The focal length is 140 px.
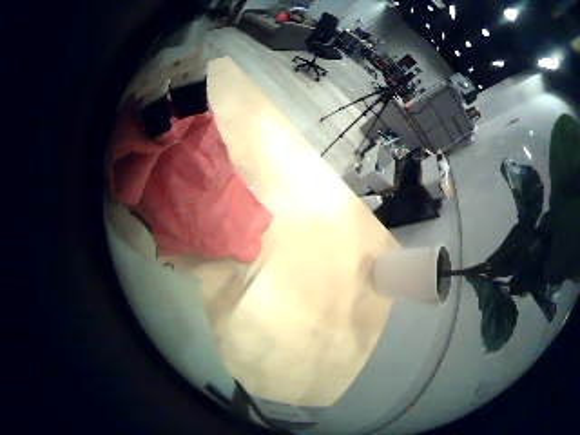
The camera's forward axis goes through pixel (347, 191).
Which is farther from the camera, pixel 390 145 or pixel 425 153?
pixel 390 145

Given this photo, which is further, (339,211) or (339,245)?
(339,211)

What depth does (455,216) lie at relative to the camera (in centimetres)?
94.1

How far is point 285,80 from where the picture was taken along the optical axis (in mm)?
1452

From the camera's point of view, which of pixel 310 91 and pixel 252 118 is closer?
pixel 252 118

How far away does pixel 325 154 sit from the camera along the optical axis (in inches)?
57.07

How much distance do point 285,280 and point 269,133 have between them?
1.287 feet

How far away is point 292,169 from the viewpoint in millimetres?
361

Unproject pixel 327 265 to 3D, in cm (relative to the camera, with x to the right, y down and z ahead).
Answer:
(-5.6, 19.5, 32.9)

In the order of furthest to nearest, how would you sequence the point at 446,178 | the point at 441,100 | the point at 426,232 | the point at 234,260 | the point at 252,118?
the point at 441,100 > the point at 426,232 > the point at 446,178 > the point at 252,118 > the point at 234,260

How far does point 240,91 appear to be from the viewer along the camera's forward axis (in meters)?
0.309

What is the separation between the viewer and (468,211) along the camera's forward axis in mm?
856

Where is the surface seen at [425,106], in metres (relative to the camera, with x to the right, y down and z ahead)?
(0.965, -1.076, 1.387)

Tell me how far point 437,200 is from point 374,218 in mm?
931

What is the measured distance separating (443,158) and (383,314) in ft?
4.111

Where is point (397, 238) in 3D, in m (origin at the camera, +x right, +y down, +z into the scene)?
(0.490, 0.462, 1.258)

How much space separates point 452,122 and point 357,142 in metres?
1.318

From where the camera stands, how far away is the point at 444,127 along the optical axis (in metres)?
1.421

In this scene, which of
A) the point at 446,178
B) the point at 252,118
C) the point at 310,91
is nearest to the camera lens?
the point at 252,118

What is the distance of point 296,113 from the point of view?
1.393 metres

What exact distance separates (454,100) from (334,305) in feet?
6.901

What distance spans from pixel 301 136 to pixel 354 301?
1.771 ft

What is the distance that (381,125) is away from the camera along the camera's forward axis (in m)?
1.814
